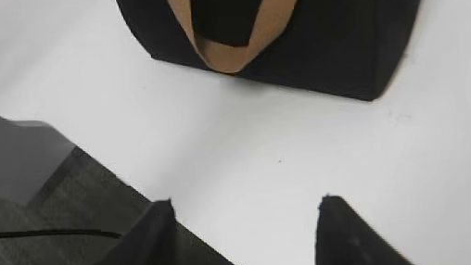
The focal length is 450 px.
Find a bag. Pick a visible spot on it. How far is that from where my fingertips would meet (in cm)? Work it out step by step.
Where the fingertips would meet: pixel (247, 236), depth ≈ 12.1 cm
Bag: pixel (299, 11), depth ≈ 33.5 cm
Ahead = object depth - fingertip depth = 33.5 - 12.1 = 21.4 cm
Right of the fingertips ≈ 3.7 cm
Down from the fingertips ≈ -12.0 cm
Straight-line distance = √(ahead² + right² + down²) = √(21.4² + 3.7² + (-12.0)²) = 24.8 cm
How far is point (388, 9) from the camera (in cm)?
32.8
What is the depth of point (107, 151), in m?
0.46
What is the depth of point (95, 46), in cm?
50.9
